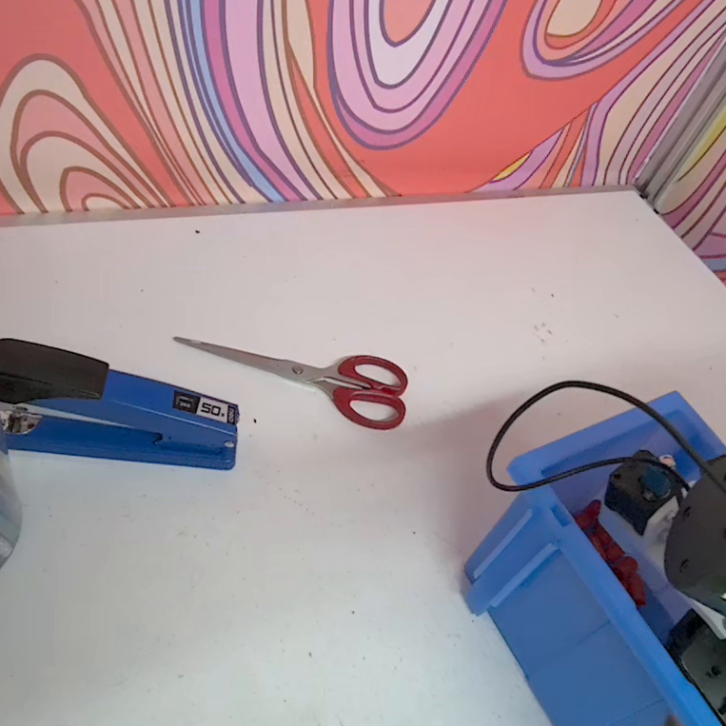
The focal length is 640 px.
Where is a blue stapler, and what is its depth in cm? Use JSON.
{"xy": [76, 408], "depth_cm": 37.1}
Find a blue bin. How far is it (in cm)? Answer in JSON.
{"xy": [609, 686], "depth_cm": 33.8}
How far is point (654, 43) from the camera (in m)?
0.717
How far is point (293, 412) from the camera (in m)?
0.469
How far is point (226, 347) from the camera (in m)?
0.483
